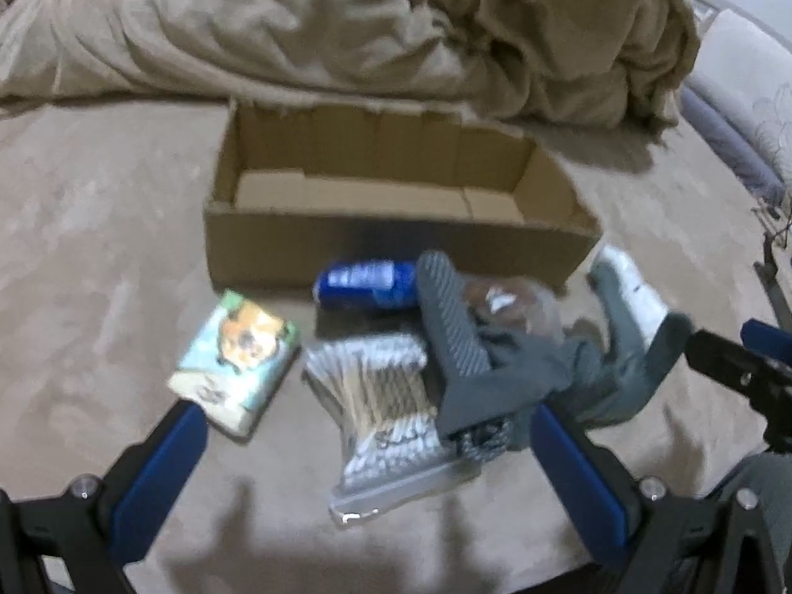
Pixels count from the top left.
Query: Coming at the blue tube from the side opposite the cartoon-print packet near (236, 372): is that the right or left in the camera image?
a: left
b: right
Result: b: right
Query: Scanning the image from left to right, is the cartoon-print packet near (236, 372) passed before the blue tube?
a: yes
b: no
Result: a: yes
